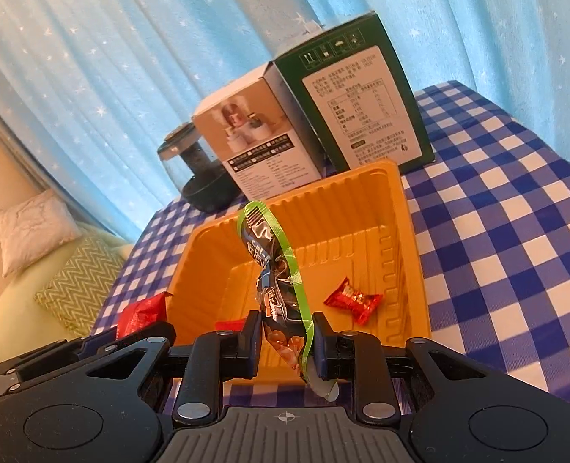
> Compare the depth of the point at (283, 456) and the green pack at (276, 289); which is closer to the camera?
In this photo, of the point at (283, 456) and the green pack at (276, 289), the one closer to the camera is the point at (283, 456).
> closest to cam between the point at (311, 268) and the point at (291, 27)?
Looking at the point at (311, 268) and the point at (291, 27), the camera sits closer to the point at (311, 268).
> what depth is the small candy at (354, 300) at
The camera's distance to the small candy at (354, 300) comes out to 27.3 centimetres.
